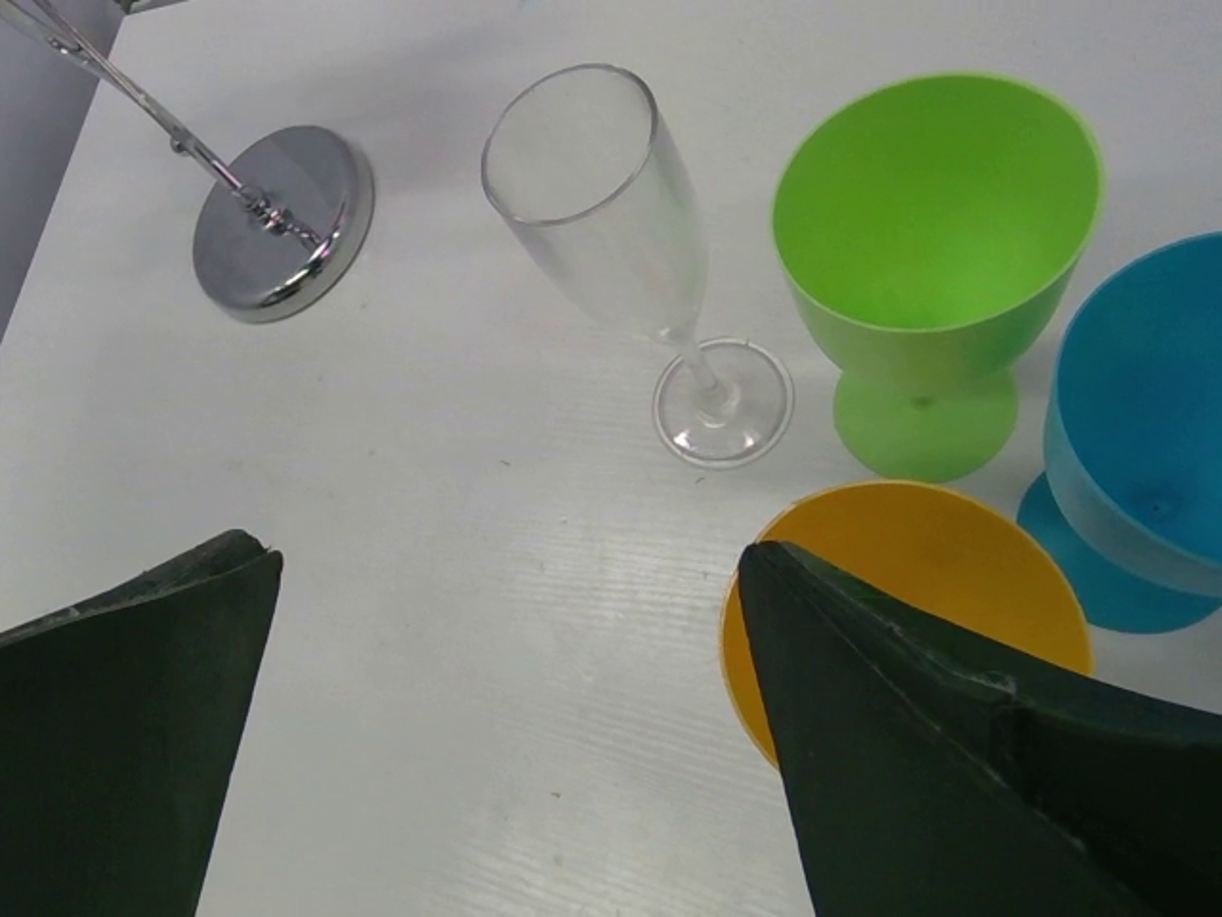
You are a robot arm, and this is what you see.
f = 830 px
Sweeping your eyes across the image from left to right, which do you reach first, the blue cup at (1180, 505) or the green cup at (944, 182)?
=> the green cup
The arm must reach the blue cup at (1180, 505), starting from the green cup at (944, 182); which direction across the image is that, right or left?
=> right
